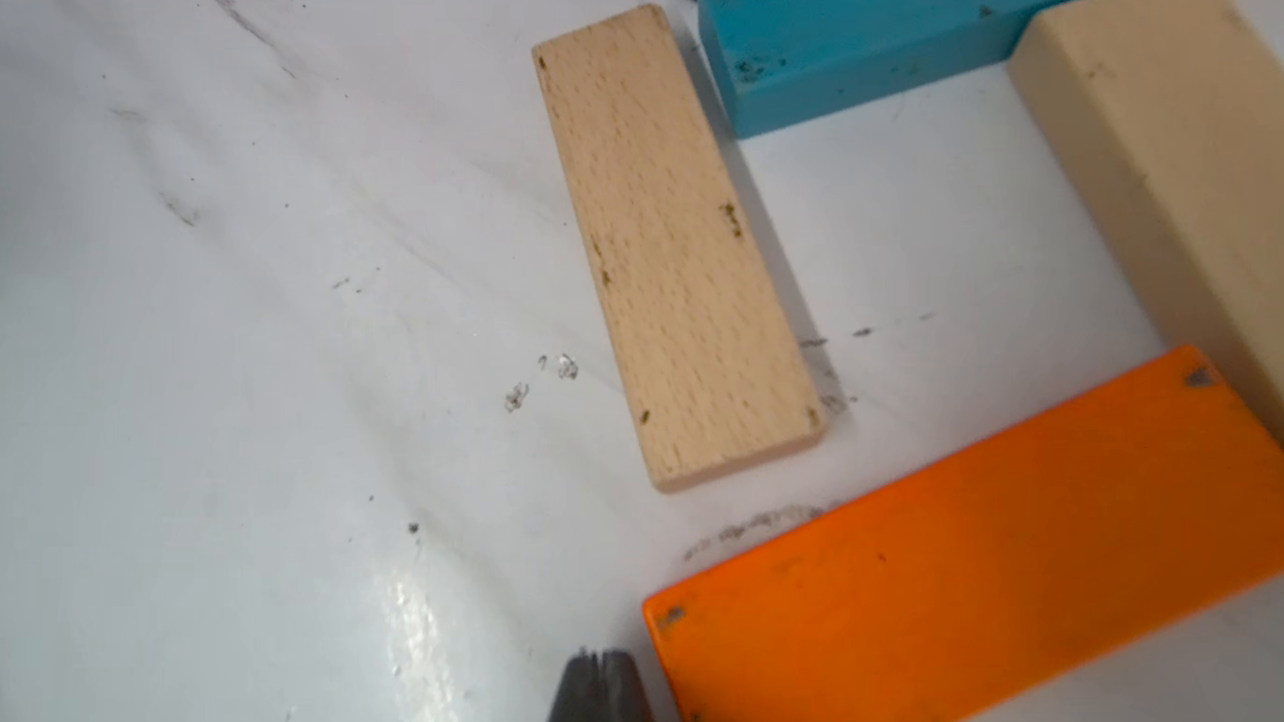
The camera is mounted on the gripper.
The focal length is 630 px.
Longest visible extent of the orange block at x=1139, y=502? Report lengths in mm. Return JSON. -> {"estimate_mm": 88}
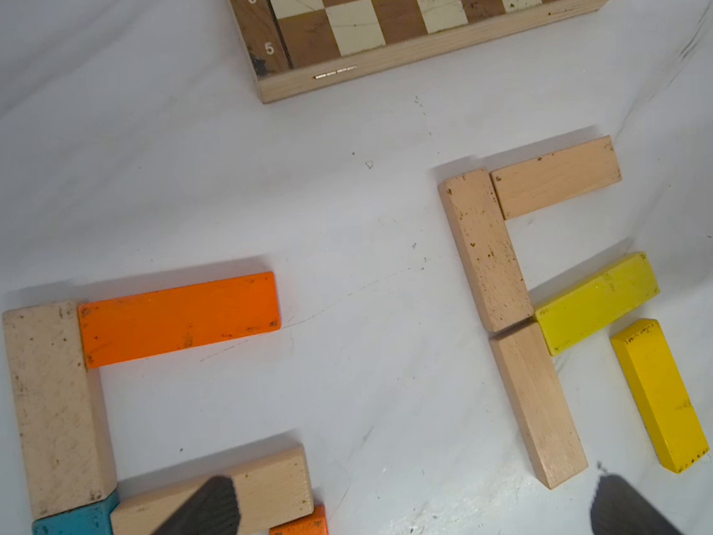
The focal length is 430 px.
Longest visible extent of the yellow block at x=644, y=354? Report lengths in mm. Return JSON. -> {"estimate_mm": 94}
